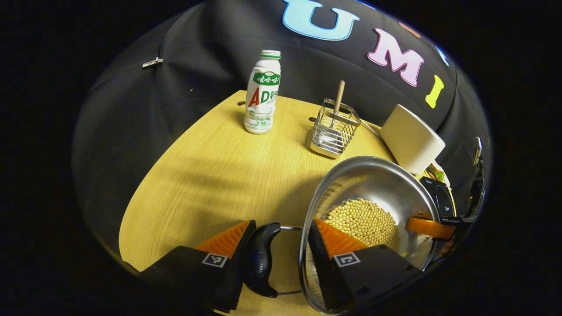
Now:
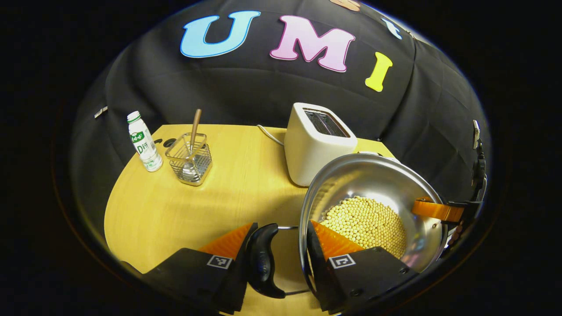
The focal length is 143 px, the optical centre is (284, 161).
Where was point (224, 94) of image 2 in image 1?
[320, 77]
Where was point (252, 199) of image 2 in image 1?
hidden
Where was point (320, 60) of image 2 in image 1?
[401, 73]
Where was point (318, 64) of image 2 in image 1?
[399, 75]
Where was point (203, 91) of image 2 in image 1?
[299, 67]
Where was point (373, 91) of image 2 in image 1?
[429, 107]
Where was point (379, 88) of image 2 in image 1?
[433, 105]
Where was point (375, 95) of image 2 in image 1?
[429, 110]
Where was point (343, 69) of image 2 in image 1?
[415, 84]
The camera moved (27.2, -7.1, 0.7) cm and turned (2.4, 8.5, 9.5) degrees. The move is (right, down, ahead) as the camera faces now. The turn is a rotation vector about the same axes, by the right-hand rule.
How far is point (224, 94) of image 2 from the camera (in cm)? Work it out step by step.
In image 1: (320, 77)
Lens distortion: too large to triangulate
Estimated depth ≈ 52.1 cm
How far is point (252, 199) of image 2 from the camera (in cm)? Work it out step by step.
In image 1: hidden, so can't triangulate
Estimated depth ≈ 30.9 cm
